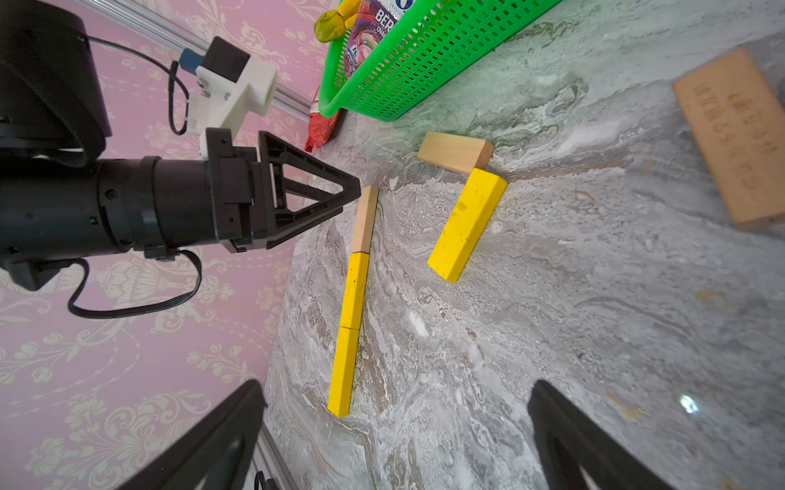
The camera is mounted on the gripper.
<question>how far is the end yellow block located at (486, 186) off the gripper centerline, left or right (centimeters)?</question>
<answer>right: 7.4 cm</answer>
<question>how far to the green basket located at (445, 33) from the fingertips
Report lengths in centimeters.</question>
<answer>around 27.8 cm</answer>
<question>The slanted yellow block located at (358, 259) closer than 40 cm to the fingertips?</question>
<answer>yes</answer>
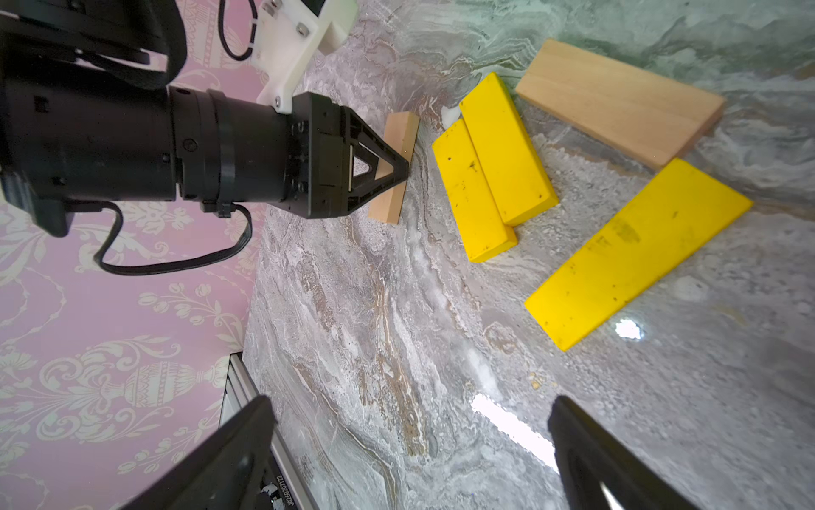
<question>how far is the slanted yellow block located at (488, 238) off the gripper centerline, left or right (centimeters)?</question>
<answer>right: 4.9 cm</answer>
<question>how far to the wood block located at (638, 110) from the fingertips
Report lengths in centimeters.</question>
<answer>around 15.5 cm</answer>
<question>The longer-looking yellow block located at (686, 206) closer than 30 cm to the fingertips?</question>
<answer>yes</answer>
